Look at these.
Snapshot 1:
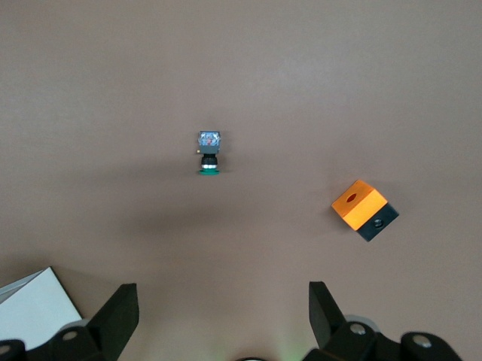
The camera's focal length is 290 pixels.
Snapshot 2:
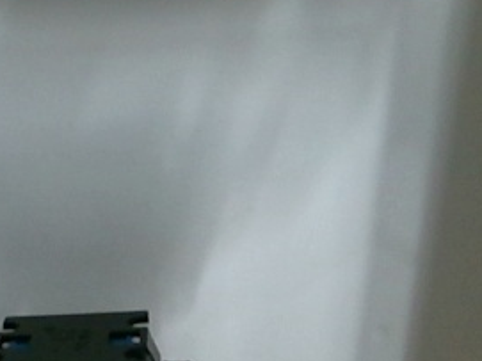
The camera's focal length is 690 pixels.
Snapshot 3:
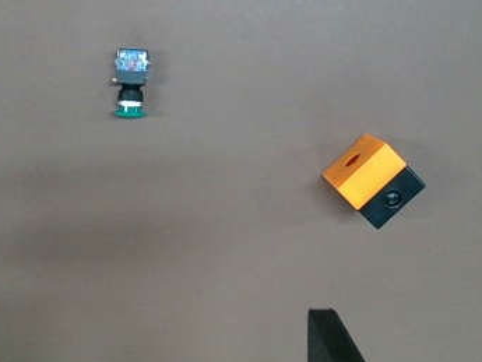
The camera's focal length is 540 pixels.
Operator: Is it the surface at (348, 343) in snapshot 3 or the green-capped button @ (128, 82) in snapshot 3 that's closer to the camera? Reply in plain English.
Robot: The surface at (348, 343) in snapshot 3 is closest.
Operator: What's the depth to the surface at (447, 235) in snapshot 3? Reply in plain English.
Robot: I'd estimate 69.9 cm.
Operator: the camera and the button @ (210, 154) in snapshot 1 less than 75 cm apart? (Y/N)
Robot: Y
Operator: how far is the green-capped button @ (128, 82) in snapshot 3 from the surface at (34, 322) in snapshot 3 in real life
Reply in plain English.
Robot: I'd say 33.3 cm.
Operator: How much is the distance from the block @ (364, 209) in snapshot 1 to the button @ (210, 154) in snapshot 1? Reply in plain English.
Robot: ~28.1 cm
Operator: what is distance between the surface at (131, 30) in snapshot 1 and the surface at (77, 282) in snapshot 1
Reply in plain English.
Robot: Around 51.6 cm, point to point.
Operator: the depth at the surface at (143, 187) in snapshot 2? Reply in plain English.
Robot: The camera is 19.6 cm from the surface at (143, 187) in snapshot 2.
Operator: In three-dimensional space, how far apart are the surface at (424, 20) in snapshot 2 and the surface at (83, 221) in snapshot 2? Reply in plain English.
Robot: roughly 10.8 cm
